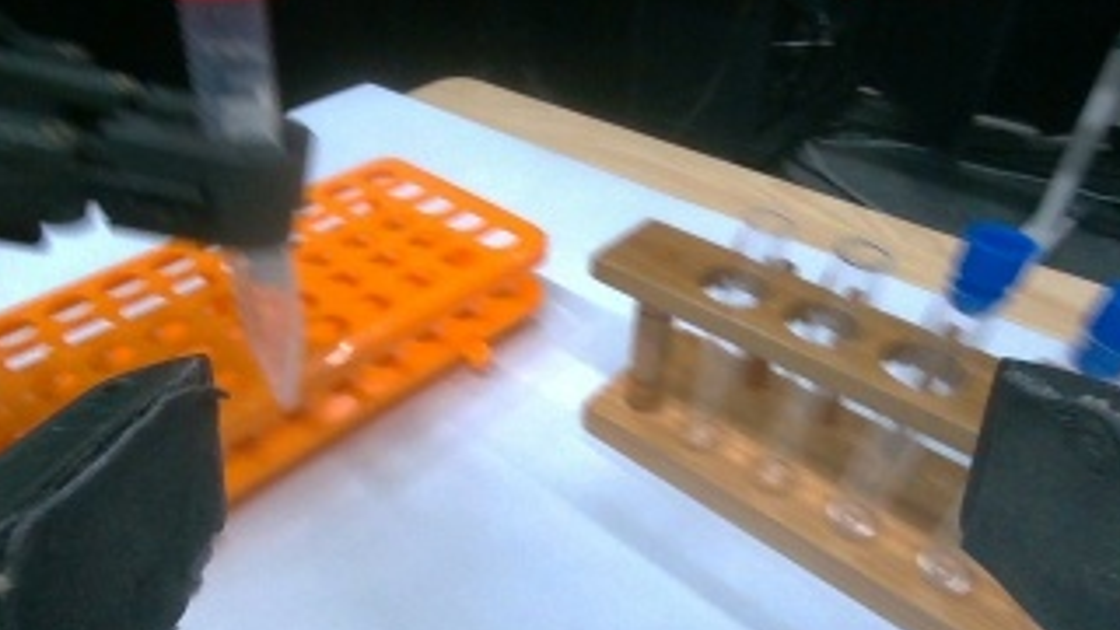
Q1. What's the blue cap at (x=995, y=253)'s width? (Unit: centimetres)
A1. 1.5 cm.

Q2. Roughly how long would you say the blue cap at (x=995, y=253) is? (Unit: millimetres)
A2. 23 mm.

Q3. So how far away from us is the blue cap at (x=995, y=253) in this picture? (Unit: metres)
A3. 0.184 m.

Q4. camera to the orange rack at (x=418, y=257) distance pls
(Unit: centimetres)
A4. 32.9 cm.

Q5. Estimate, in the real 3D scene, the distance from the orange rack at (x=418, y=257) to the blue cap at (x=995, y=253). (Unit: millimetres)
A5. 216 mm.

